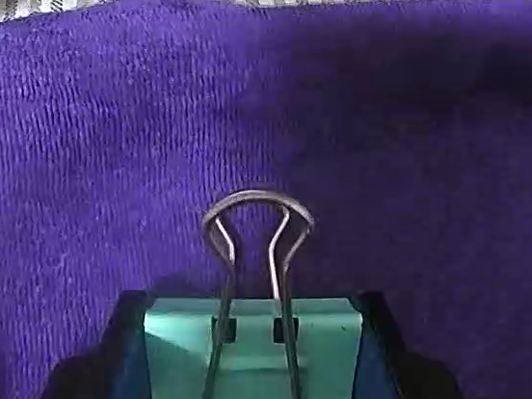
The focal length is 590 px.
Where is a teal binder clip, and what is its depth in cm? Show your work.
Position in the image: (273, 360)
Endpoints: (147, 309), (357, 309)
Size in pixels = 357 - 147 = 210 px
Real size ~ 3.9 cm
Depth = focal length * real size / size in pixels = 590 * 3.9 / 210 = 11.0 cm
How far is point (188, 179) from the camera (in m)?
0.136
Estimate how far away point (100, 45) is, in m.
0.125
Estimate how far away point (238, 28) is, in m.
0.128
